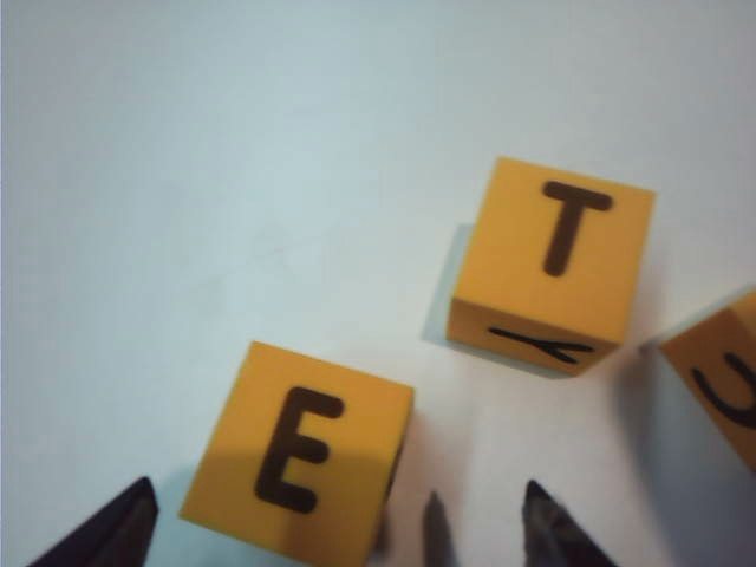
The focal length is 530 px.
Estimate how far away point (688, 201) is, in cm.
21.8
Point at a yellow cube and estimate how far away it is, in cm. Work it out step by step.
Position in the image: (295, 473)
Opposite edges: (216, 427), (389, 485)
Span in the image = √((389 − 216)² + (485 − 427)²) = 182 px
Actual span ≈ 5.0 cm
Distance = focal length × actual span ÷ span in the image = 530 × 5.0 ÷ 182 = 14.6 cm
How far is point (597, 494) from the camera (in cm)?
18.3
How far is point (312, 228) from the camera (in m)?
0.224
